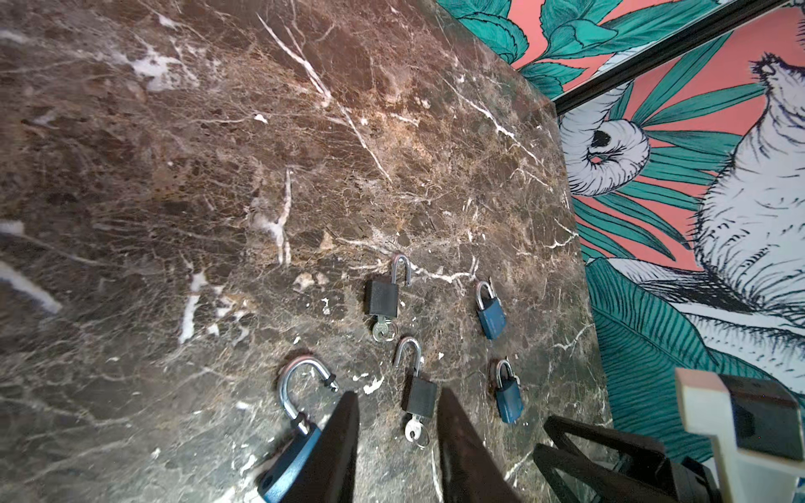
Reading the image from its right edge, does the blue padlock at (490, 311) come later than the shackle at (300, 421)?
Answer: no
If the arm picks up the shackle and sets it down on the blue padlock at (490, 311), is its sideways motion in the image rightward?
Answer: yes
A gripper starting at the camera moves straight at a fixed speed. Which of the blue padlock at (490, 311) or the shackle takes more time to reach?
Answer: the blue padlock
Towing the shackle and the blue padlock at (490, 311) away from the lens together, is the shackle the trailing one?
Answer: yes
